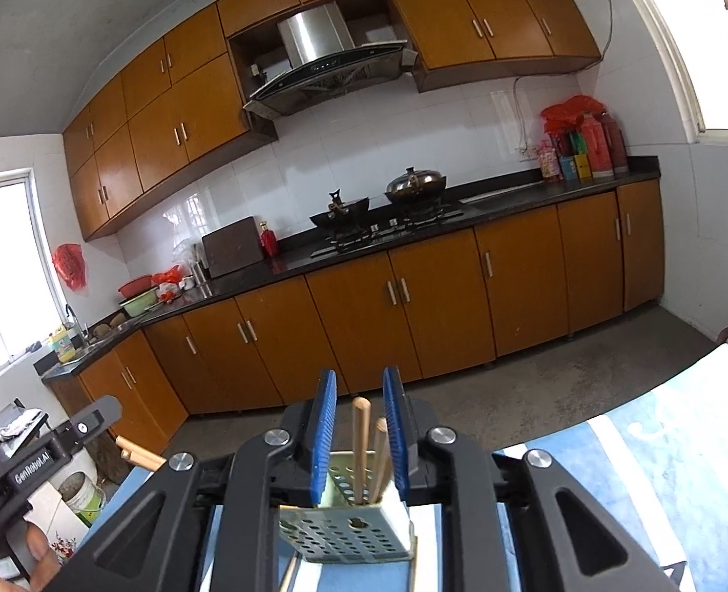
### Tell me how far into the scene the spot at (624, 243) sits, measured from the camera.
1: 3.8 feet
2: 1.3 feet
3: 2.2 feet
1

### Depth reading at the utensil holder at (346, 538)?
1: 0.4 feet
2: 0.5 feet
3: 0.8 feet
3

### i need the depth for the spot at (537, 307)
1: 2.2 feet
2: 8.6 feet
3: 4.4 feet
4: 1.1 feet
3

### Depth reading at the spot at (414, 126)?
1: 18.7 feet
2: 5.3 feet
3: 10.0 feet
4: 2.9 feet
2

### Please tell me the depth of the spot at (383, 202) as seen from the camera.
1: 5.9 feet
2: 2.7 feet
1

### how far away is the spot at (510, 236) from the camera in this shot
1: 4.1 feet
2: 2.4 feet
1

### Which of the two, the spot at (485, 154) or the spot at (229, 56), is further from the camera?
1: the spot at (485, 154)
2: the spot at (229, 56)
1

